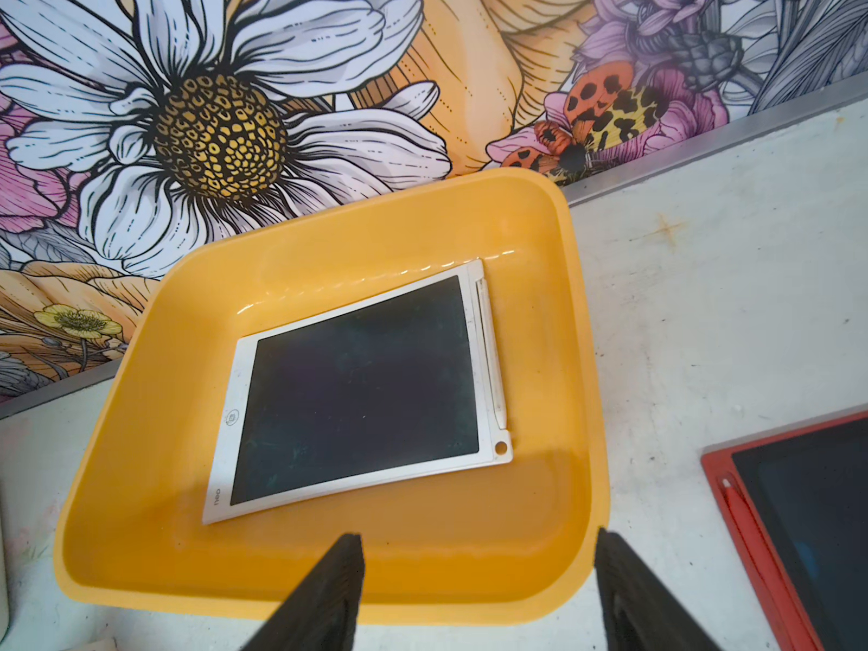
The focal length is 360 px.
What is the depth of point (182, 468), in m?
0.31
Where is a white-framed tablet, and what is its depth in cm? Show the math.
Pixel: (364, 396)
Edges: (326, 312), (362, 487)
Apparent size = sqrt((362 - 326)^2 + (487 - 312)^2) = 179 px
Physical size ≈ 15.5 cm
Distance = focal length * physical size / apparent size = 360 * 15.5 / 179 = 31.2 cm
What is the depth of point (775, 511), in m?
0.20
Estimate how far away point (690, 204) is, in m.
0.28
